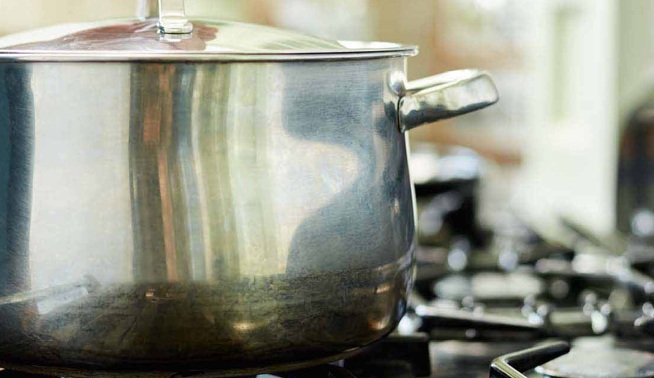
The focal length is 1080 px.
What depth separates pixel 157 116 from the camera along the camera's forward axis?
44 cm

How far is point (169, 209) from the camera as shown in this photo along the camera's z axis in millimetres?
444

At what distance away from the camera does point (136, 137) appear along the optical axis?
44cm

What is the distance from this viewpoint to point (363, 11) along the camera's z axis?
5.35m

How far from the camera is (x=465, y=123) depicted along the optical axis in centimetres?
493

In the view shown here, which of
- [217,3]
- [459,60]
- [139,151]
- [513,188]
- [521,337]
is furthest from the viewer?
[459,60]

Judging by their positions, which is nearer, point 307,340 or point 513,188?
point 307,340

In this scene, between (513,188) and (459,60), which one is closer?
(513,188)

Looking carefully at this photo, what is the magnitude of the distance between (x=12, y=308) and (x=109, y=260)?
5 centimetres

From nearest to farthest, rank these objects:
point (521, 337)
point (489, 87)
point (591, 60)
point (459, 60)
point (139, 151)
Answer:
point (139, 151), point (489, 87), point (521, 337), point (591, 60), point (459, 60)

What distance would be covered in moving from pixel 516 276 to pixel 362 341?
353 mm

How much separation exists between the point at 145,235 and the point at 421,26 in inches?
201

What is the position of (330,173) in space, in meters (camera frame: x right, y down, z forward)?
(0.00, -0.01, 0.47)

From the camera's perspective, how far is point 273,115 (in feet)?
1.50

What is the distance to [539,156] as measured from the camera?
1.48 meters

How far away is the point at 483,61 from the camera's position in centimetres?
541

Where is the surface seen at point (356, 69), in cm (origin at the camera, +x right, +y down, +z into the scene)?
(1, -5, 48)

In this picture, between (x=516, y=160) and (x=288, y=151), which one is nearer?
(x=288, y=151)

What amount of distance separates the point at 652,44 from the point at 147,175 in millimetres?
904

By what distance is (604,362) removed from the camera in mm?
593

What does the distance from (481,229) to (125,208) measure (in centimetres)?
64

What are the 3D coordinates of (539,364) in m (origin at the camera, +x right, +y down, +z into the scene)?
(0.11, 0.09, 0.56)

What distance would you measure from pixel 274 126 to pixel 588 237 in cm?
56
